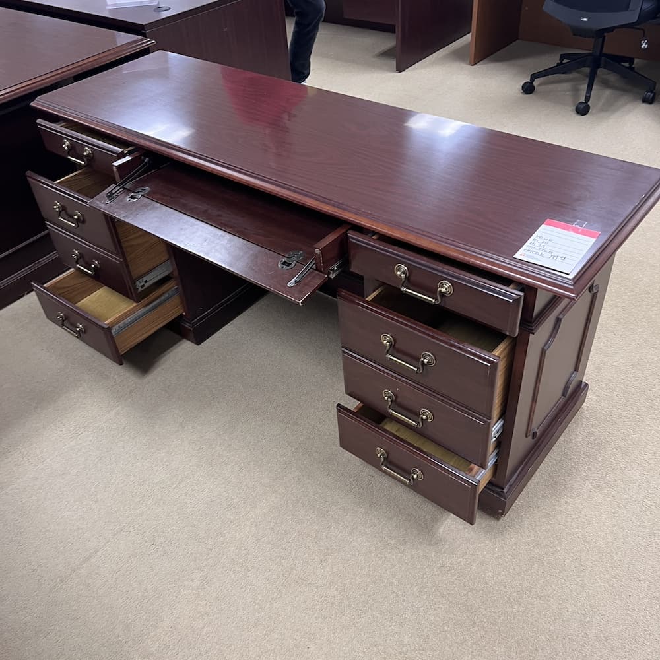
Estimate how far from the lens the drawer front located at (437, 283) is.
A. 178 centimetres
B. 94 centimetres
A.
Distance of the price tag from the lens?
A. 172 centimetres
B. 330 centimetres
C. 1211 centimetres
D. 632 centimetres
A.
